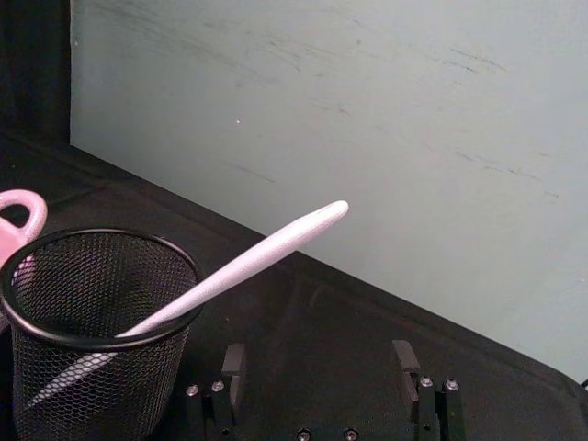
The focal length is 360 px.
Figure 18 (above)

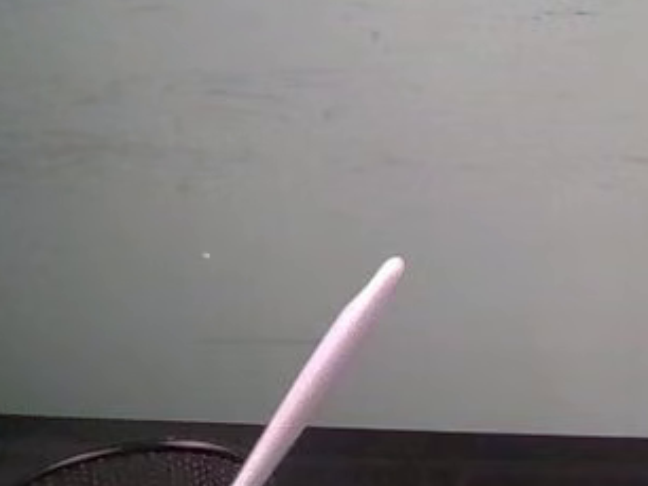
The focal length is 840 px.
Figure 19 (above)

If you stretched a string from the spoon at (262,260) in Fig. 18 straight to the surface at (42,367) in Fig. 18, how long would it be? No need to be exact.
That's roughly 0.10 m.

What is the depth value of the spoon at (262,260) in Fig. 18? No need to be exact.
It's roughly 0.14 m from the lens.

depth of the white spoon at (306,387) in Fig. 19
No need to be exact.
It's about 0.24 m away.

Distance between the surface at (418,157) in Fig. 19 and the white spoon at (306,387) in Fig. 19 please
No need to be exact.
Somewhere around 0.59 m.

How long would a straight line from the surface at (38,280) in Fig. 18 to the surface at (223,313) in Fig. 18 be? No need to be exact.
Roughly 0.16 m.

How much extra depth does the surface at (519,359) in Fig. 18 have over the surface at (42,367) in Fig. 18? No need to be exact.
0.25 m behind.

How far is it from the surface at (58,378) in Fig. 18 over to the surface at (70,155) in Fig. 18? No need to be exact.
approx 0.41 m

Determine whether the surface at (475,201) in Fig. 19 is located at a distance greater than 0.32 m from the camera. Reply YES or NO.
YES

